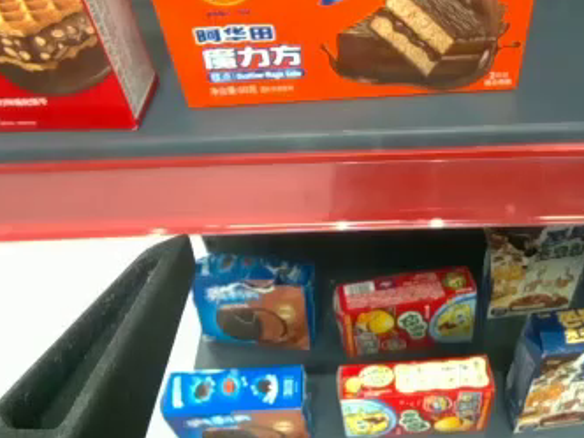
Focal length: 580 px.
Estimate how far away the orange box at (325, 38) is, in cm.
22.7
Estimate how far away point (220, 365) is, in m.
0.61
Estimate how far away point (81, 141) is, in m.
0.23
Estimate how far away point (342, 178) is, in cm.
23.4
